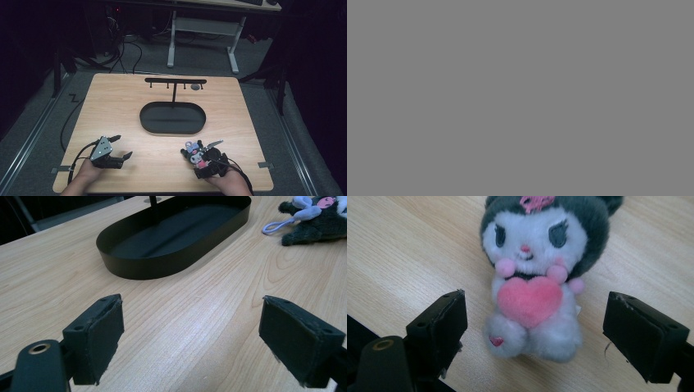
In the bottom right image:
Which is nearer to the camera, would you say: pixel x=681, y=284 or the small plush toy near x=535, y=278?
the small plush toy near x=535, y=278
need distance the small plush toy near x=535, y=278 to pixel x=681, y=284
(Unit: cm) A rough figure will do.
around 12 cm
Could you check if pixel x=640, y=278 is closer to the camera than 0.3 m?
yep
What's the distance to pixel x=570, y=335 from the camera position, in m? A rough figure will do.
around 0.08 m
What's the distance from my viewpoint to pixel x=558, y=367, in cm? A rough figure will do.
around 13 cm
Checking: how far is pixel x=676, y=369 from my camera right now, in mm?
around 63 mm
